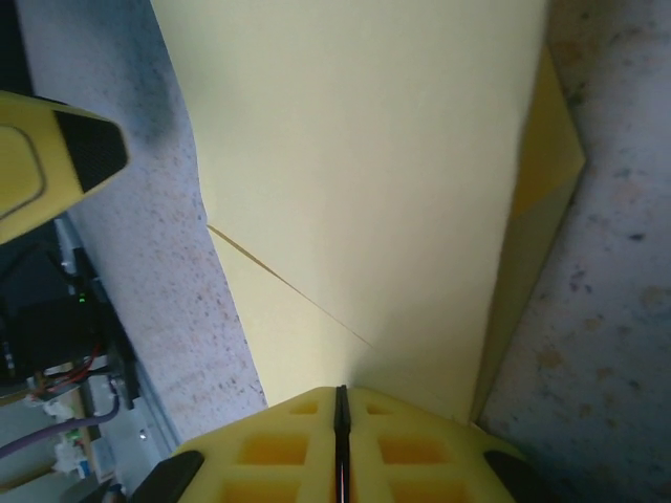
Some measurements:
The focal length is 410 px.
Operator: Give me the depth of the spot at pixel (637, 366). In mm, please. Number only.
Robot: 50
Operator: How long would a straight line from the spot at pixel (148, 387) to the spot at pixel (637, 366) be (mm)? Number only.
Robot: 336
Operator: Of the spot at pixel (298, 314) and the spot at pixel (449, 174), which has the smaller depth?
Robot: spot at pixel (449, 174)
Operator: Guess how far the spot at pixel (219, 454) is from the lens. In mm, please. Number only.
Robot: 61
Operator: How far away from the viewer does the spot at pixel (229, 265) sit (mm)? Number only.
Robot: 136
